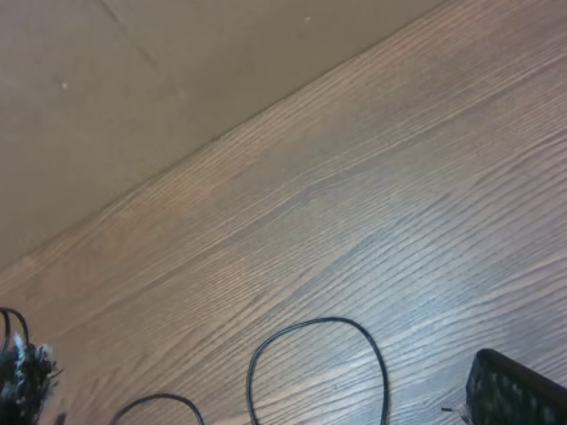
Find the depth of the spot at (445, 284).
approximately 493mm
What's the camera depth reading for the spot at (555, 293)?
approximately 458mm
Distance of the spot at (550, 66) from the lens?
approximately 544mm
quick q: the spot at (172, 212) under 400mm from the cam? Answer yes or no.
no
Tell me the distance between the spot at (445, 284) and the spot at (555, 293).
approximately 107mm
What's the depth to the spot at (322, 379)?
approximately 497mm
